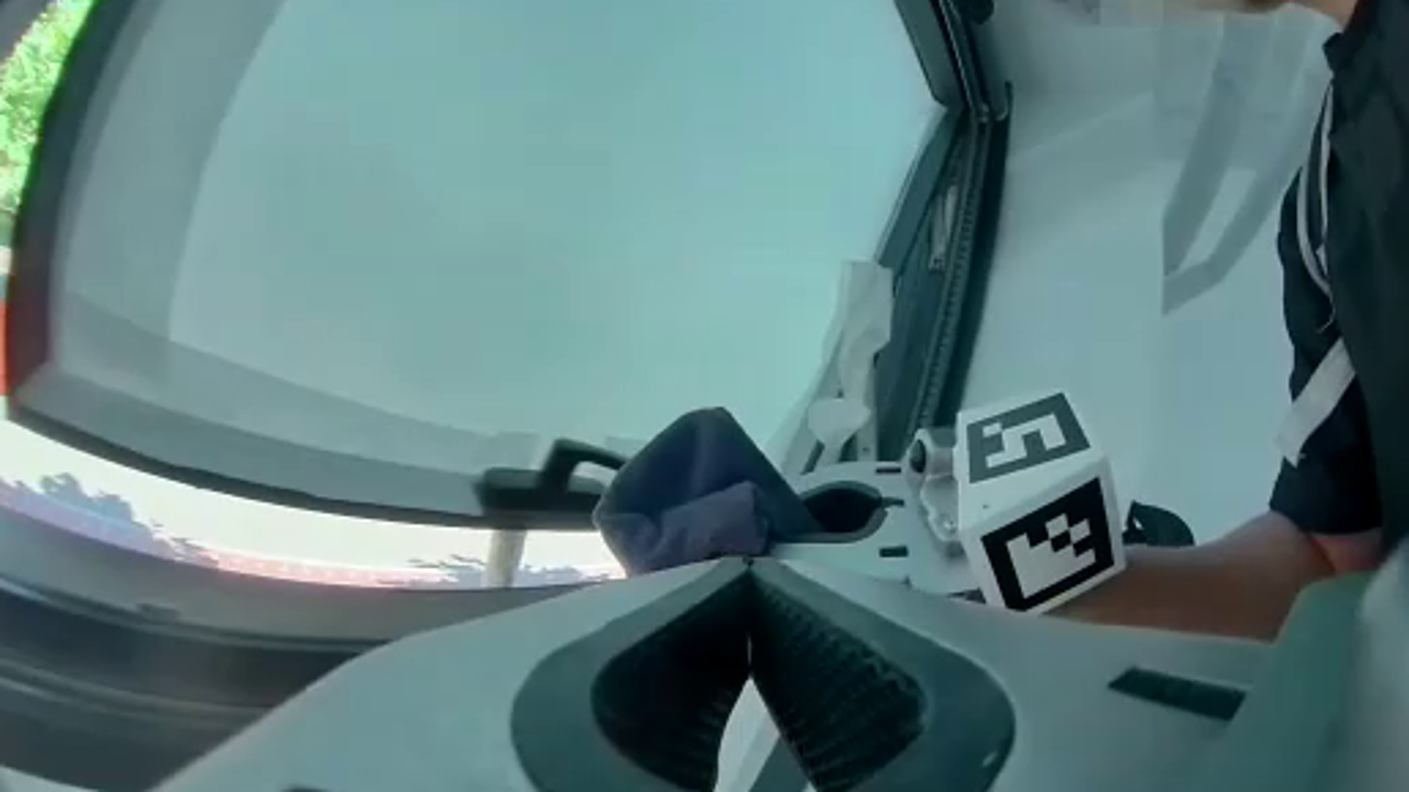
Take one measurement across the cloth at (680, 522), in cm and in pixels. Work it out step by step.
True size ≈ 8.7 cm
Opposite edges: (621, 567), (765, 458)
Size in pixels = √((765 − 621)² + (567 − 458)²) = 181 px
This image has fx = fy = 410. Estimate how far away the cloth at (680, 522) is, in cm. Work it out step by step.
Depth = focal length × true size ÷ size in pixels = 410 × 8.7 ÷ 181 = 19.7 cm
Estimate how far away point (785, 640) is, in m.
0.09
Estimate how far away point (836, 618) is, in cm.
7.4
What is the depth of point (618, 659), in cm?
6.1
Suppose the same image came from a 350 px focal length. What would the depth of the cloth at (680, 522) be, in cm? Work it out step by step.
Depth = focal length × true size ÷ size in pixels = 350 × 8.7 ÷ 181 = 16.8 cm
